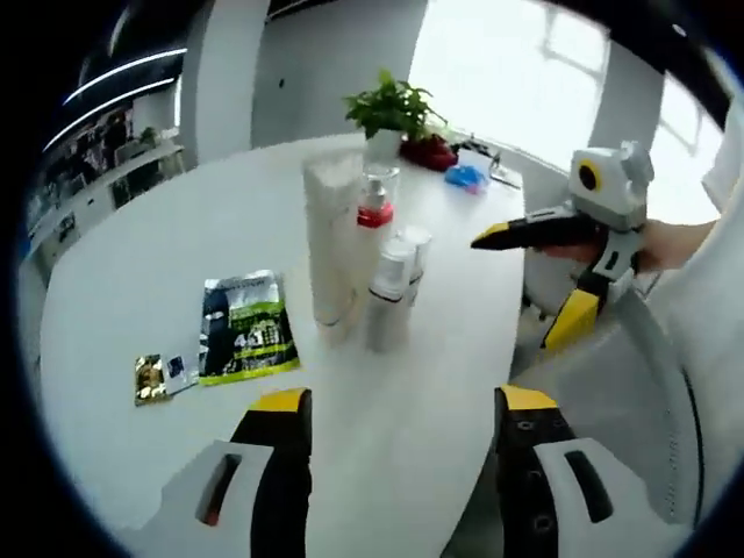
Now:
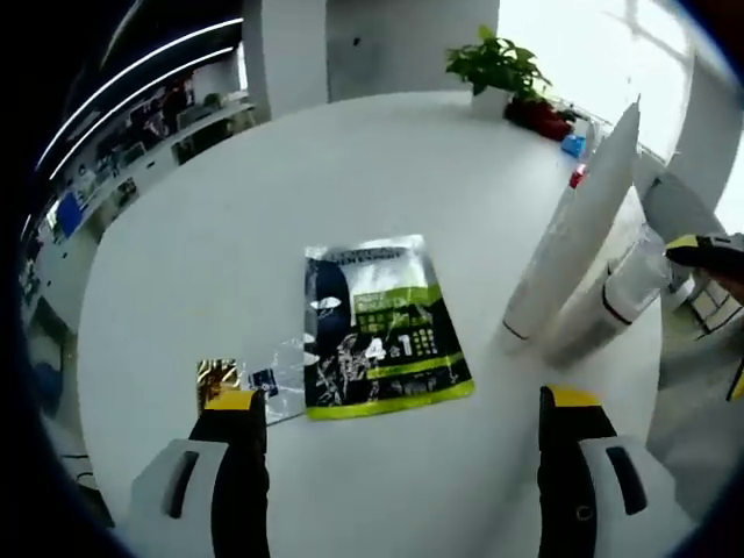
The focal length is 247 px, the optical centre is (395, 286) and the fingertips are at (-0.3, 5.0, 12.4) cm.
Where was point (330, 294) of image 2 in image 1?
[218, 310]
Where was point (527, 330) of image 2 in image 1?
[331, 320]
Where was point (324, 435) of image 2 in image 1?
[209, 394]
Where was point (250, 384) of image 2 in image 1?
[169, 367]
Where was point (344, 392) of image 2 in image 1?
[222, 368]
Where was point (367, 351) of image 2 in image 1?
[235, 342]
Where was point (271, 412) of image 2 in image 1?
[179, 384]
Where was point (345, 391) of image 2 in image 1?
[222, 367]
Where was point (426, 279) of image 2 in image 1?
[277, 297]
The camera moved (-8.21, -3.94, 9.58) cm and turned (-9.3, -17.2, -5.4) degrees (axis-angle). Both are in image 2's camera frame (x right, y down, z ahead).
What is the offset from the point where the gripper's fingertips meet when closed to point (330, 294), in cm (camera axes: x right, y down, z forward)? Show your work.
Match in image 1: (218, 310)
Lens distortion: large, but it has little effect on this depth
Corrected for the turn = (218, 310) rotated by (9.3, 17.2, 5.4) degrees = (313, 258)
Parallax in y = 258 - 294 = -36 px
Pixels from centre = 258 - 286 = -28 px
Depth = (focal length * move down - pixels from centre * move ahead) / parallax = (247 * (-3.94) - (-28) * 9.58) / (-36) = (-973.18 - (-268.24)) / (-36) = -704.94 / (-36) = 19.6 cm
Right of the camera ~ -5.3 cm
Down from the camera ~ 0.7 cm
From the fingertips = (right, down, depth) - fingertips = (-5.3, 0.7, 19.6) - (-0.3, 5.0, 12.4) = (-5.0, -4.3, 7.2) cm
Between the fingers? no
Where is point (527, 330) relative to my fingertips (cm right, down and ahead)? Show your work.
Match in image 1: (331, 320)
Lens distortion: too large to triangulate
Depth ~ 14.2 cm
Right of the camera ~ 8.6 cm
Down from the camera ~ 2.9 cm
From the fingertips = (right, down, depth) - fingertips = (8.6, 2.9, 14.2) - (-0.3, 5.0, 12.4) = (8.9, -2.1, 1.8) cm
Between the fingers? no
